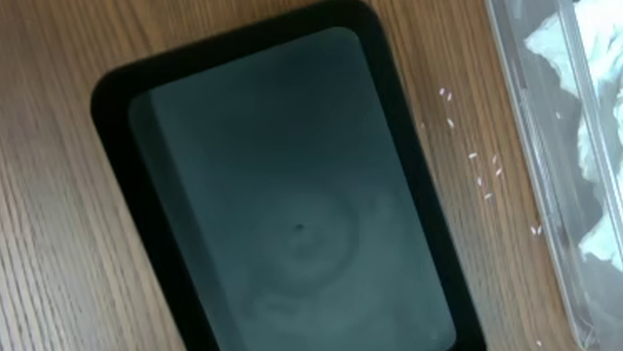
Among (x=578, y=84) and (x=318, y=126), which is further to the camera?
(x=318, y=126)

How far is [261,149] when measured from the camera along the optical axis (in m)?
0.381

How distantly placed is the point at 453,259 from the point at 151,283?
0.216m

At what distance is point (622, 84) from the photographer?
35.6cm

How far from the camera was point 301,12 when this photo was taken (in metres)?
0.366

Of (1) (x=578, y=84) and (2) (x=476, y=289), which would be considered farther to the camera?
(2) (x=476, y=289)

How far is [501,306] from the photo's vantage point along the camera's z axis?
15.41 inches

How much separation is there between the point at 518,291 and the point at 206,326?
0.757 ft

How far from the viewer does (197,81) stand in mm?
378

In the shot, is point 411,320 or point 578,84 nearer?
point 578,84

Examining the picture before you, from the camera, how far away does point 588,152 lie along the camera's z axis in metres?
0.374

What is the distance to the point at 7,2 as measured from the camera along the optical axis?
1.239 ft

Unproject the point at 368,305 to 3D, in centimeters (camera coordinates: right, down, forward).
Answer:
(4.1, 9.4, 38.6)

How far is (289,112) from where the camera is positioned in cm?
38.0

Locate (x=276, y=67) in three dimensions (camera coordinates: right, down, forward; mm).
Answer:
(-23, -73, 379)

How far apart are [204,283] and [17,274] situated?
12.5 centimetres

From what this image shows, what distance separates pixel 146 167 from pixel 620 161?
1.054 ft

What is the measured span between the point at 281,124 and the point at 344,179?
0.058m

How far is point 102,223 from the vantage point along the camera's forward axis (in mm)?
383

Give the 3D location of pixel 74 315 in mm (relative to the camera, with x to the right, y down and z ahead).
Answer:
(-164, 97, 384)

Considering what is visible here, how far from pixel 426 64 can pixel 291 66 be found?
0.095 m
